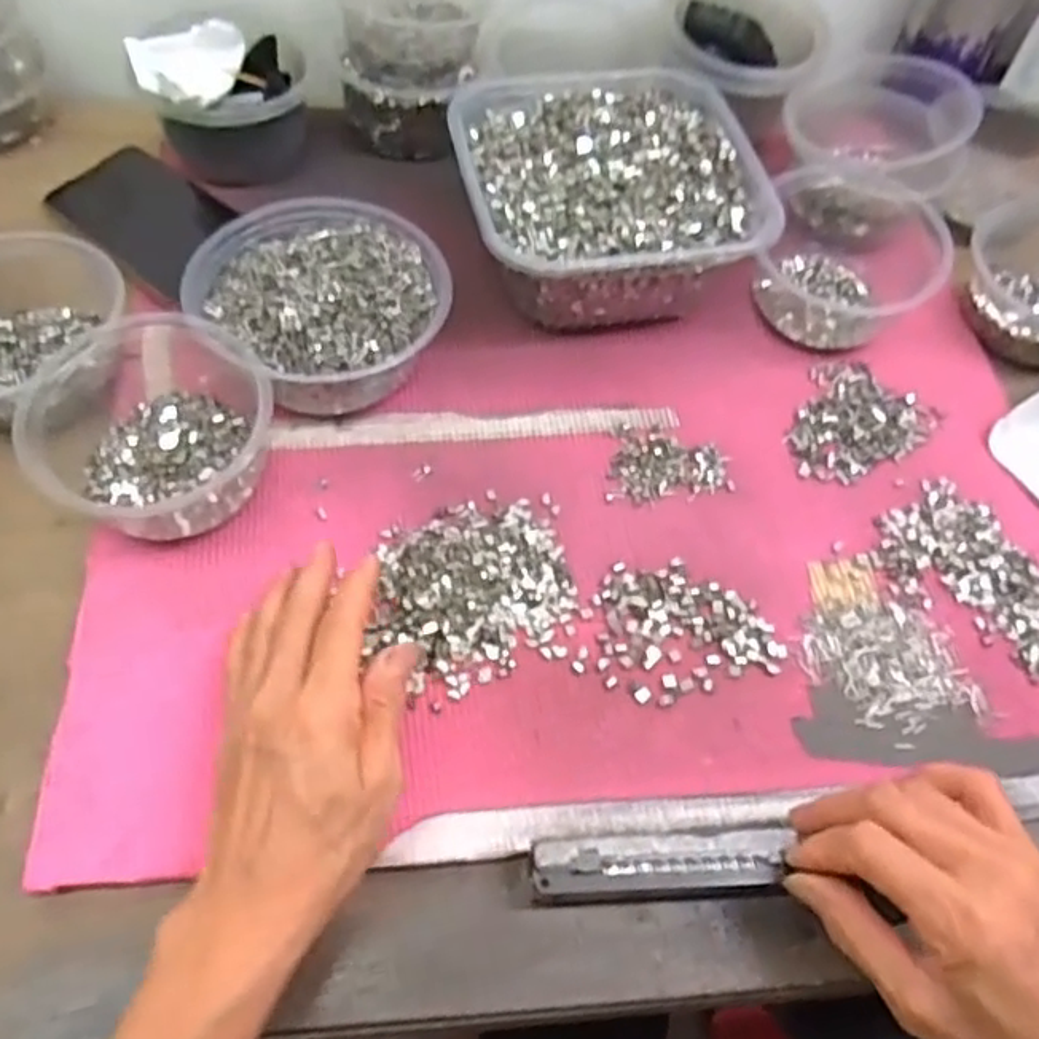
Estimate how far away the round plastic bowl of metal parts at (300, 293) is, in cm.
50.1
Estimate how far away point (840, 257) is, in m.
0.53
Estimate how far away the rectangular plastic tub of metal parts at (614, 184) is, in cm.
55.5
